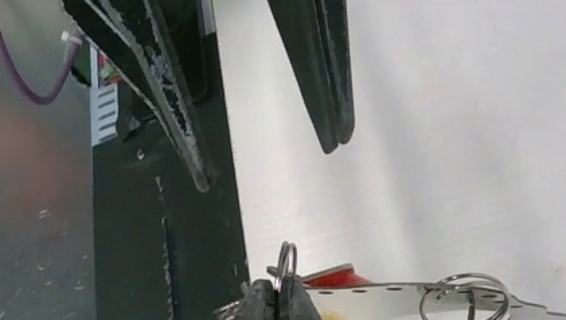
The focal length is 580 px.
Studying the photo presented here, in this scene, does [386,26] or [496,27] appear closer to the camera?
[496,27]

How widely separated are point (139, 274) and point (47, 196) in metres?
0.127

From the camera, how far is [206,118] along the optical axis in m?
0.465

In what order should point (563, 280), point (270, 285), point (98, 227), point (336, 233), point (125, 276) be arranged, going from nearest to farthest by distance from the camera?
1. point (270, 285)
2. point (563, 280)
3. point (336, 233)
4. point (125, 276)
5. point (98, 227)

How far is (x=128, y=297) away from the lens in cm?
42.2

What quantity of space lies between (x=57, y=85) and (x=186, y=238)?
0.217 meters

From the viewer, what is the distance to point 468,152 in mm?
376

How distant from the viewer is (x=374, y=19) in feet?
1.460

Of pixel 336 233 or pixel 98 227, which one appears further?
pixel 98 227

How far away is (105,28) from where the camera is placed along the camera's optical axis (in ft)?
0.503

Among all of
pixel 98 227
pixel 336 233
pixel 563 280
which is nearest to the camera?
pixel 563 280

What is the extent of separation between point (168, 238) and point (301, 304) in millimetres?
327

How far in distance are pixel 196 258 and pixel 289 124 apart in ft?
0.392

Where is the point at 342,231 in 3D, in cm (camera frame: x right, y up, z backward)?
(3.9, -4.8, -38.4)

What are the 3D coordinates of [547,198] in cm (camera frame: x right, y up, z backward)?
(15.9, -2.3, -34.6)

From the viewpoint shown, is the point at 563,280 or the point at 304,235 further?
the point at 304,235

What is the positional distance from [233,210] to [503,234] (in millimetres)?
185

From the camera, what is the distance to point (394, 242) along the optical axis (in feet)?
1.208

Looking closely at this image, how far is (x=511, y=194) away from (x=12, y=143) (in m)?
0.430

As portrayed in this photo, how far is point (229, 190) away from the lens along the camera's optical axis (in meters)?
0.430

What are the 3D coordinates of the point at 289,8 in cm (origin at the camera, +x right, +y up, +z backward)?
(0.2, 4.0, -16.1)

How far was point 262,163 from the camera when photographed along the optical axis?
428 mm

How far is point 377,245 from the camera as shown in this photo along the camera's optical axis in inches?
14.64
